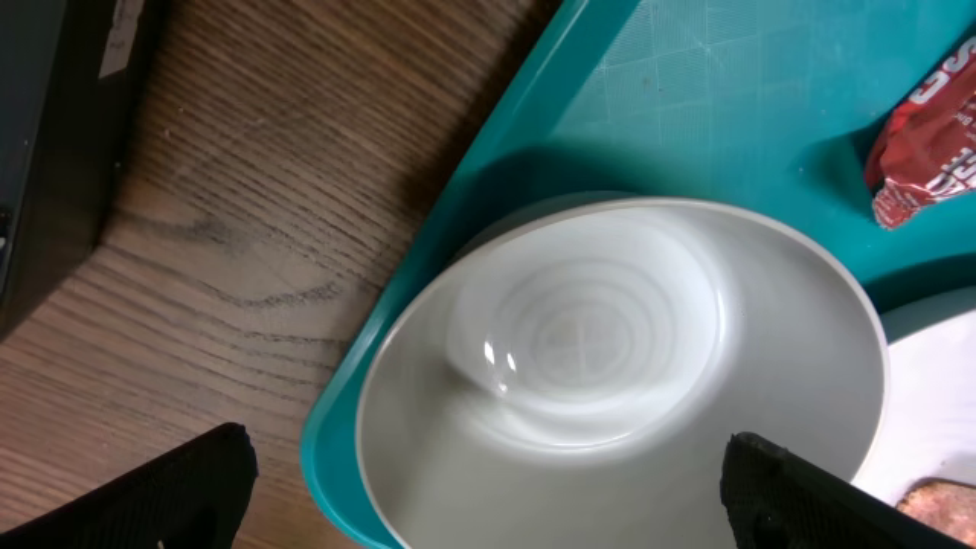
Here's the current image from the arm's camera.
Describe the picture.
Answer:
A glossy pale dish sits in a teal tray on a wooden surface, with a red wrapper, part of another white dish and a black object nearby, and two dark gripper fingers at the bottom edge.
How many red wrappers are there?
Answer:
There is one red wrapper.
What's the along-axis gap between the gripper tips and the red sachet at (924,145)?
Answer:
about 5.1 centimetres
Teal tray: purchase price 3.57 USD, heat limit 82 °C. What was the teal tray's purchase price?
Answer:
The teal tray's purchase price was 3.57 USD.
